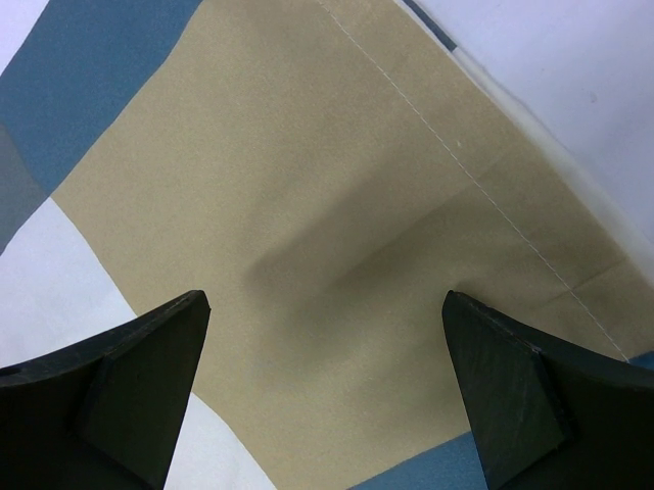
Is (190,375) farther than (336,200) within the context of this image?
No

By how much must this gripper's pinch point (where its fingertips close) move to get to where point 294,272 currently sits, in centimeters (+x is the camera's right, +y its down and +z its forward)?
(-1.2, -0.9, 1.7)

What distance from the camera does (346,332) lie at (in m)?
0.162

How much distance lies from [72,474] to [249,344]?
10.5 cm

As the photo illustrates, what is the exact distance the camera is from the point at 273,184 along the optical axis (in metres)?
0.164

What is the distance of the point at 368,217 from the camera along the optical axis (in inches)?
6.03

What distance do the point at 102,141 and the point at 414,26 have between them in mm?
149

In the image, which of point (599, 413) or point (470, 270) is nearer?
point (599, 413)

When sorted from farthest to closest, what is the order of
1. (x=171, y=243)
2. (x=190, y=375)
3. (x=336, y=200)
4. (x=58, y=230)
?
(x=58, y=230) → (x=171, y=243) → (x=336, y=200) → (x=190, y=375)

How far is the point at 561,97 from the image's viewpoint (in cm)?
12.9

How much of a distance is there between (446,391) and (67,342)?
7.58 inches

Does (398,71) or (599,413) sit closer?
(599,413)

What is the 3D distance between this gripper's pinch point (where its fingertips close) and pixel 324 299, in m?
0.015

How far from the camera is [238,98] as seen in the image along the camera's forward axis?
0.541ft

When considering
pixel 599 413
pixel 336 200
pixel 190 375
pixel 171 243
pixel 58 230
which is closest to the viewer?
pixel 599 413

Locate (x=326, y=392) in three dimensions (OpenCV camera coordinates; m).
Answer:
(0.001, 0.063, 0.169)

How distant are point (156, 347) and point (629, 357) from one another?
146mm

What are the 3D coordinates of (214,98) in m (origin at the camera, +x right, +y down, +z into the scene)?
(-0.046, -0.061, 0.169)

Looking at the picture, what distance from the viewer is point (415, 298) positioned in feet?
0.496

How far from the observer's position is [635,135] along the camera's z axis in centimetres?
12.3

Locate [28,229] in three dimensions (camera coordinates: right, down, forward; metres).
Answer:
(-0.158, -0.008, 0.213)

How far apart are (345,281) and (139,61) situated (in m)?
0.134

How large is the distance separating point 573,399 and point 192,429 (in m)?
0.172

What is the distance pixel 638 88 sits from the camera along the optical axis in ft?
0.400

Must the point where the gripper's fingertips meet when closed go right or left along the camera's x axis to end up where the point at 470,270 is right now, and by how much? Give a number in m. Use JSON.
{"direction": "right", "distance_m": 0.052}

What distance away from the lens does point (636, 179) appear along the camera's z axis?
0.408 ft

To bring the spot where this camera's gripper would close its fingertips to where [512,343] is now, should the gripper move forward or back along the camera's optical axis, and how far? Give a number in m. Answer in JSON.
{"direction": "back", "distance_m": 0.056}
